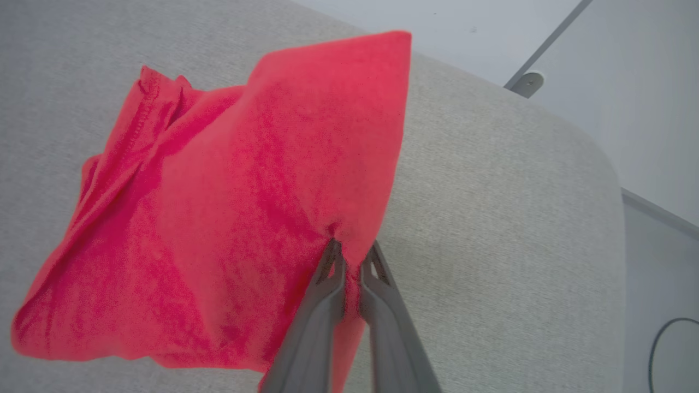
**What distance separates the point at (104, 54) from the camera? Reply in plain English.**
The z-distance from the camera to the point at (104, 54) is 23.1 cm.

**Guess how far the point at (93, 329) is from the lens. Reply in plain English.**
From the viewpoint of this photo, the point at (93, 329) is 15.4 cm away.

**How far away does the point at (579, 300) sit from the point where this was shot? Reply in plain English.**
Looking through the camera, the point at (579, 300) is about 23.6 cm away.

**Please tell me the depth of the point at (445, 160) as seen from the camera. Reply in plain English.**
The point at (445, 160) sits 25.3 cm from the camera.

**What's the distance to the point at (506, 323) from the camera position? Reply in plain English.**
The point at (506, 323) appears at a camera distance of 21.5 cm.

